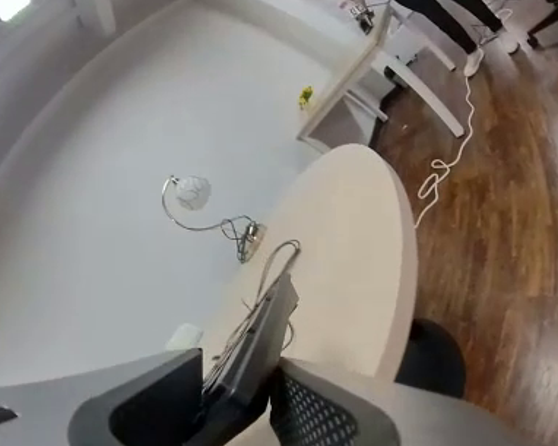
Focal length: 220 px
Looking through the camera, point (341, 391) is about 6 centimetres away.
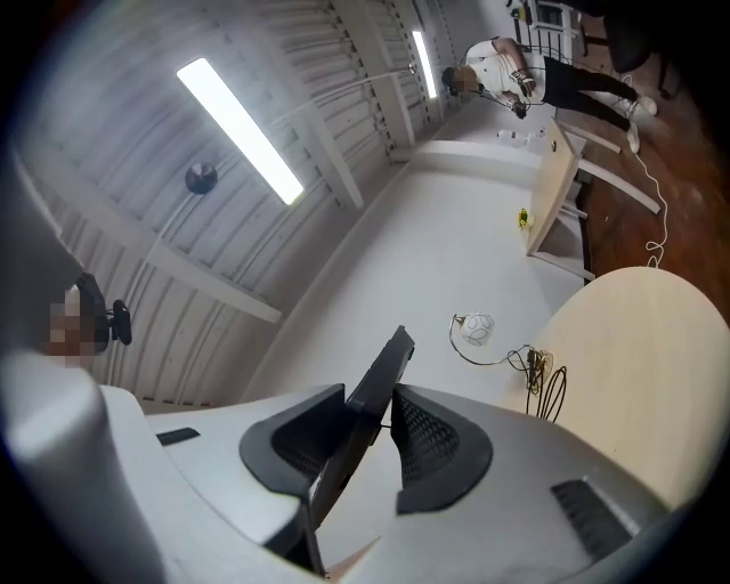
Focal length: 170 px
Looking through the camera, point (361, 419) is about 7 centimetres away.
